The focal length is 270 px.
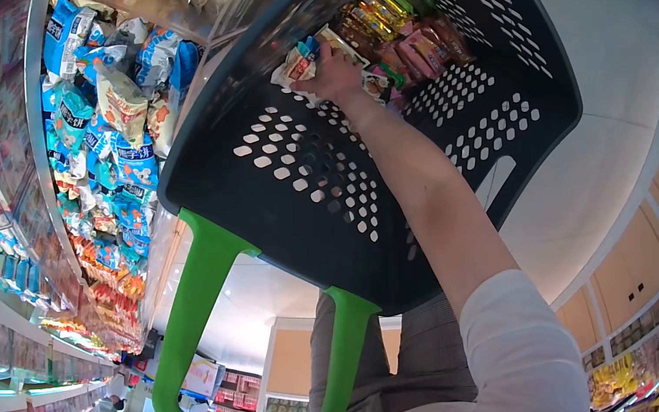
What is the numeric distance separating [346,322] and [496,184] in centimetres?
29.3

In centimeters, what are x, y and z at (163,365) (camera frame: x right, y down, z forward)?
(-14.9, 14.6, 17.7)

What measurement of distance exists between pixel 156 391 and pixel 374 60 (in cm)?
66.4

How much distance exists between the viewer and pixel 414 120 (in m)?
0.59

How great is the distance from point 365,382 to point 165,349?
1.234 feet

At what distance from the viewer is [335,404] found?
0.890 feet

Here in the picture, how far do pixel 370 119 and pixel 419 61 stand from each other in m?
0.36

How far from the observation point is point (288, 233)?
1.091ft

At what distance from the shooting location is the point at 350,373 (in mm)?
296

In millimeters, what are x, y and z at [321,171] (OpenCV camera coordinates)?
(-13, -55, 426)

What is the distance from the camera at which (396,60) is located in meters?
0.57

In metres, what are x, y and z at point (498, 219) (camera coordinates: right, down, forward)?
(0.237, 0.018, 0.322)

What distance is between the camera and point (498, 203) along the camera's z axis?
330mm

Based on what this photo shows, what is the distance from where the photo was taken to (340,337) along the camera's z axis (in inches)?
12.73

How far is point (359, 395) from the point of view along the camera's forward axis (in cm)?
40.1

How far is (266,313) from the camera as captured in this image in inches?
77.89
